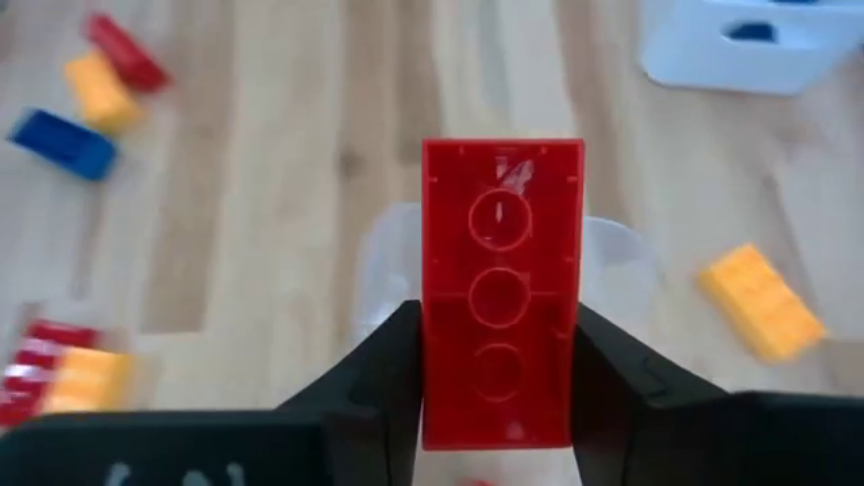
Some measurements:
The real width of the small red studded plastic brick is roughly 1.3in.
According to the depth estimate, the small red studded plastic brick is 3.6in from the camera.
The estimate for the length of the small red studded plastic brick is 2.6in.
